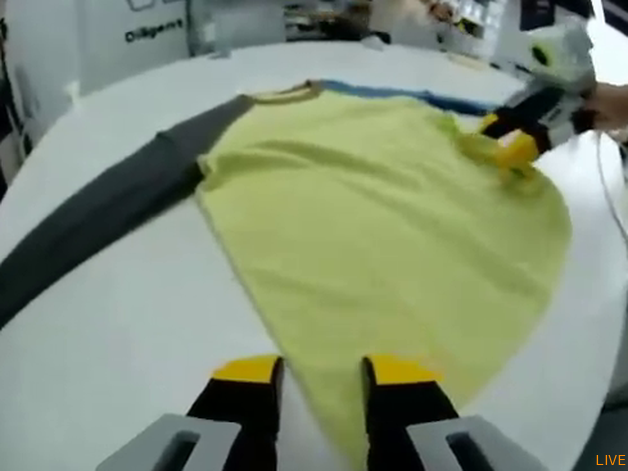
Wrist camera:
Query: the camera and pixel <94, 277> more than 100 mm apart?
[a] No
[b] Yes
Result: [b]
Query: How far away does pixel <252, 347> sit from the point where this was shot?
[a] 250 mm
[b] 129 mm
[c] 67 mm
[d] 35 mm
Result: [b]
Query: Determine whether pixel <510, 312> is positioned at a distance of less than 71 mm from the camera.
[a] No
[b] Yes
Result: [a]
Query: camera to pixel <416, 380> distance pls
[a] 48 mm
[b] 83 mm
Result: [b]
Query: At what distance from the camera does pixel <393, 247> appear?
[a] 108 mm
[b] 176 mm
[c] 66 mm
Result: [b]
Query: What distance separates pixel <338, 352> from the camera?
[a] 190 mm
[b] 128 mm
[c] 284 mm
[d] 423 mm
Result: [b]
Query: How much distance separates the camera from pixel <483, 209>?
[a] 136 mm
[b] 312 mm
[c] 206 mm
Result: [c]
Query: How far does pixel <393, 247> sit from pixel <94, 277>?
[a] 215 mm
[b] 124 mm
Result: [a]
